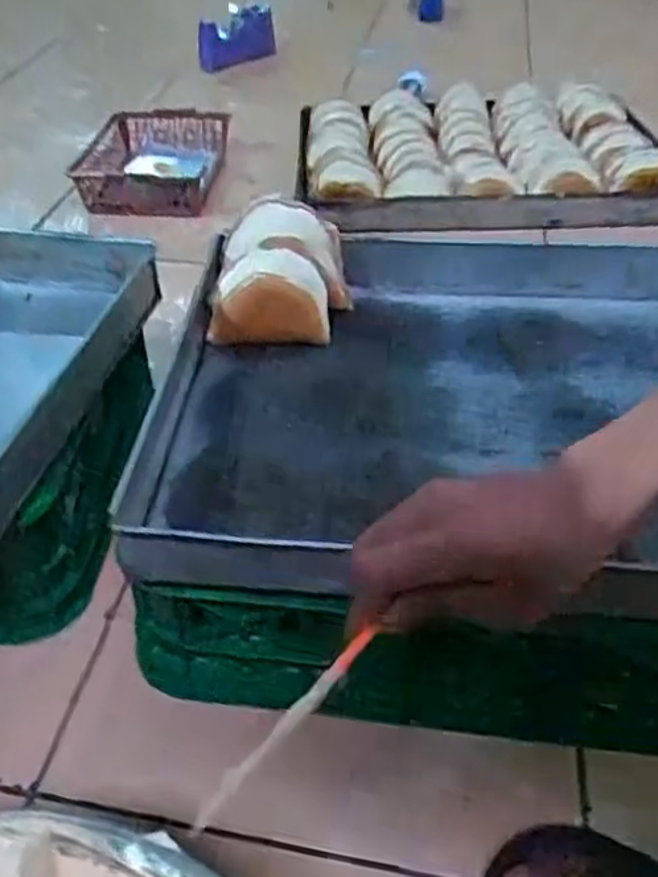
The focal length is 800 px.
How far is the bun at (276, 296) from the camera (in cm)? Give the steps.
Opposite edges: (211, 297), (328, 297)
Actual size ≈ 11.2 cm
Apparent size = 328 - 211 = 117 px
Distance from the camera = focal length · actual size / apparent size = 800 · 11.2 / 117 = 76.6 cm
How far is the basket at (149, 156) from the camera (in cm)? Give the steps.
Opposite edges: (69, 166), (222, 166)
Actual size ≈ 27.3 cm
Apparent size = 222 - 69 = 153 px
Distance from the camera = focal length · actual size / apparent size = 800 · 27.3 / 153 = 142.7 cm
